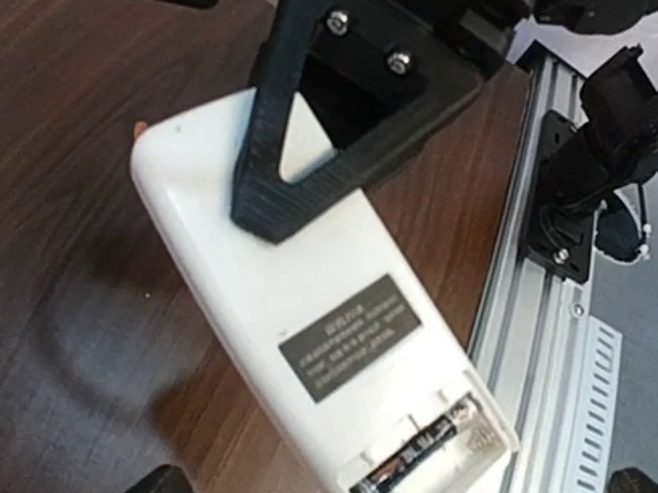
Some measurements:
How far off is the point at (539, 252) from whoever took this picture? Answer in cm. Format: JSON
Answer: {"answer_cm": 41.0}
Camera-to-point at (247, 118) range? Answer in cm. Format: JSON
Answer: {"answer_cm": 14.2}
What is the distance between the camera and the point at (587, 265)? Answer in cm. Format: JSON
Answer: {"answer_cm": 42.4}
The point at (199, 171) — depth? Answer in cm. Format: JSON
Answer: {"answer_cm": 13.4}
